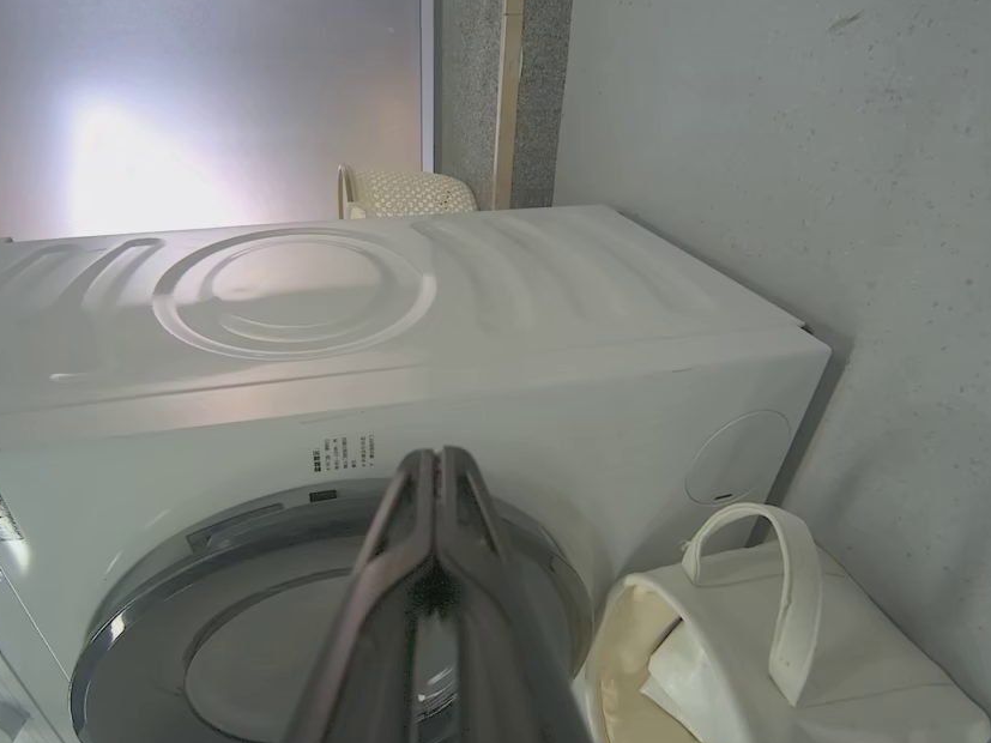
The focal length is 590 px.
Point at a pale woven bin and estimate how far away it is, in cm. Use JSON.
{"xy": [375, 192], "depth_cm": 93.9}
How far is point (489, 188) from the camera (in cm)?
93.5
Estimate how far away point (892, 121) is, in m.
0.437
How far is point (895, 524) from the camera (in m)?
0.468
